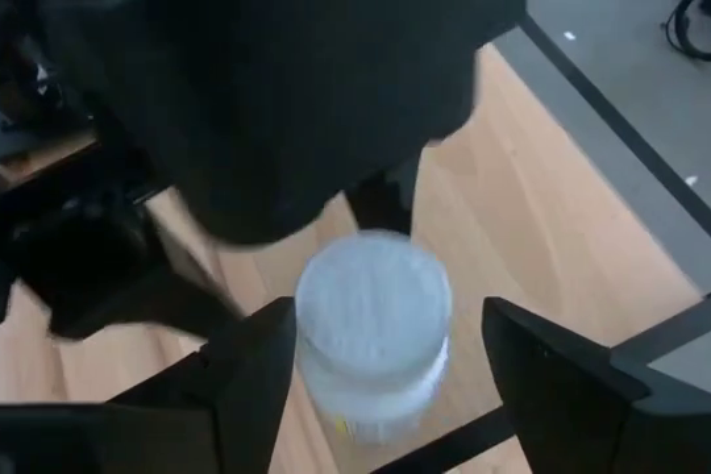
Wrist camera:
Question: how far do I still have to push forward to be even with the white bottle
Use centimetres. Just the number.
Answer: 1.1

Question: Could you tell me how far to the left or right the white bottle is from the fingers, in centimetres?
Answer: 0.5 to the left

